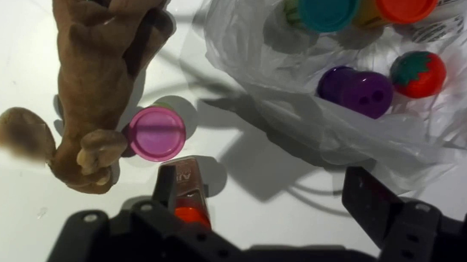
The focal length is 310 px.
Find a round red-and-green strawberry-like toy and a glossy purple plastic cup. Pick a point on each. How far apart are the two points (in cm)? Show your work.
Round red-and-green strawberry-like toy: at (418, 74), depth ≈ 30.2 cm
Glossy purple plastic cup: at (356, 91), depth ≈ 27.6 cm
Difference across the image ≈ 7.5 cm
Depth difference = 30.2 - 27.6 = 2.6 cm
Total distance = sqrt(difference across the image^2 + depth difference^2) = sqrt(7.5^2 + 2.6^2) = 7.9 cm
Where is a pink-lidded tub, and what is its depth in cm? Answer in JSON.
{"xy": [157, 132], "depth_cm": 27.8}
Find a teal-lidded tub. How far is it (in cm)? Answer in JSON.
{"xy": [329, 3], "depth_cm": 25.7}
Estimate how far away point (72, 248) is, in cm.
9.2
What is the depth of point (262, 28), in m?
0.291
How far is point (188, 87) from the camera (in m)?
0.322
